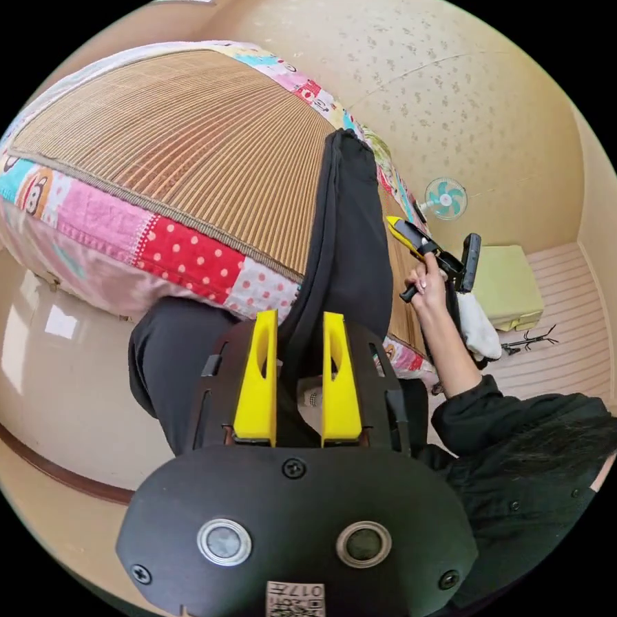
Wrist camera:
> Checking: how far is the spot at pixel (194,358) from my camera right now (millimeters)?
About 196 millimetres
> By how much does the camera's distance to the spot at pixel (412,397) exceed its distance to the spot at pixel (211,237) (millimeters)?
About 397 millimetres
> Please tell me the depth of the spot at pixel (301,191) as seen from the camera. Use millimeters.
About 352 millimetres
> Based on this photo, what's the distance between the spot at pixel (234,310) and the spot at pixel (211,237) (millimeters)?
About 98 millimetres
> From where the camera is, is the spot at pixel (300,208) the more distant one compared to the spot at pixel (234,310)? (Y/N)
Y
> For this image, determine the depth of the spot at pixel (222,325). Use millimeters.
About 234 millimetres
